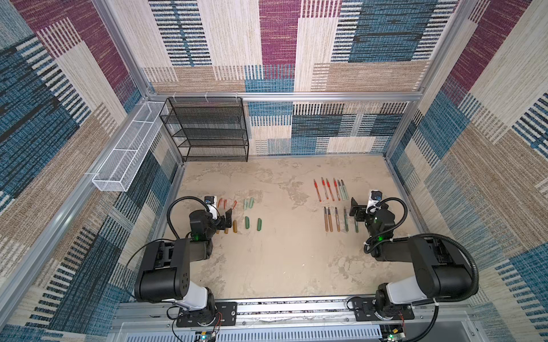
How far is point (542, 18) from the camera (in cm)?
52.6
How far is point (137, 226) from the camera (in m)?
0.88
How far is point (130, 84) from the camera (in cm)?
85.8
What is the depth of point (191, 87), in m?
0.94
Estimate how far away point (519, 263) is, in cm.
59.7
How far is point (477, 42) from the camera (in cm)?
70.0
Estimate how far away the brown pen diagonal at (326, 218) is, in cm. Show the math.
Actual size ~ 11.4 cm
Opposite edges: (325, 206), (327, 231)
Apparent size = sqrt((327 - 325)**2 + (231 - 206)**2) = 25 px
Focal length ~ 220 px
Distance from the camera = focal length * actual size / apparent size = 220 * 11.4 / 25 = 100.3 cm
